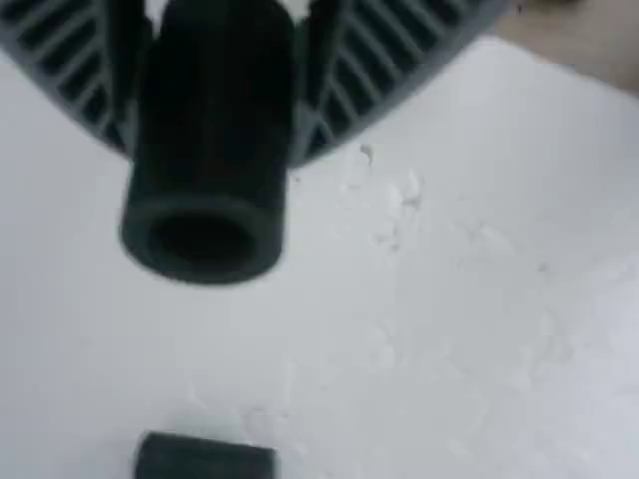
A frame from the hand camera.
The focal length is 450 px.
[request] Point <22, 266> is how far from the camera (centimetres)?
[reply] 24.0
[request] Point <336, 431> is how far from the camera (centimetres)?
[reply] 25.8
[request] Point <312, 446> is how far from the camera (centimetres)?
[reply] 25.8
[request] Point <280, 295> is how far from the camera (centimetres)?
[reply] 25.2
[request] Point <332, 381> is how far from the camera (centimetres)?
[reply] 25.7
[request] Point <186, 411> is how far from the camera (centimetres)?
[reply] 25.1
